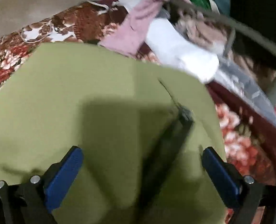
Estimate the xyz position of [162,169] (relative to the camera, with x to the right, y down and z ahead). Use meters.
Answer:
(0.019, 0.046, 0.109)

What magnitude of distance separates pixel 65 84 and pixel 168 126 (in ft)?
0.359

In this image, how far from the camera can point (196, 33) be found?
443 mm

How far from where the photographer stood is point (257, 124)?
22.2 centimetres

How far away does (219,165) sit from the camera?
81mm

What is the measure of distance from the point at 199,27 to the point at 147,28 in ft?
0.685

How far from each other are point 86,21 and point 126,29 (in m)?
0.249

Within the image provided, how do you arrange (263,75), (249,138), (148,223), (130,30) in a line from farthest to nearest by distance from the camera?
(130,30), (263,75), (249,138), (148,223)

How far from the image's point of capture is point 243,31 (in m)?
0.301

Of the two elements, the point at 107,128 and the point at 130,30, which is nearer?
the point at 107,128

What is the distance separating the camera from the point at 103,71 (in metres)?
0.143

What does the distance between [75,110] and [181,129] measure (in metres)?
0.098

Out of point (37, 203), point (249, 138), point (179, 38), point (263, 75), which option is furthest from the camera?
point (179, 38)

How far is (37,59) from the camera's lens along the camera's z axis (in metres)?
0.162

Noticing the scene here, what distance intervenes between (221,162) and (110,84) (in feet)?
0.379

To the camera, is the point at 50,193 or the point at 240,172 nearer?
the point at 50,193

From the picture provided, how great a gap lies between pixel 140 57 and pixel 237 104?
1.112ft

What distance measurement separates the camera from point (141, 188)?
0.099 metres

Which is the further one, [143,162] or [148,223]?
[143,162]

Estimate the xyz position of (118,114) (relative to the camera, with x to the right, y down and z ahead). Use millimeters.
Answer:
(-17, 2, 124)

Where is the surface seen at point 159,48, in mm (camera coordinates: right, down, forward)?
(70, -203, 436)

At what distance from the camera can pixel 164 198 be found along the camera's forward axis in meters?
0.096

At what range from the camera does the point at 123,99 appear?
0.133 m
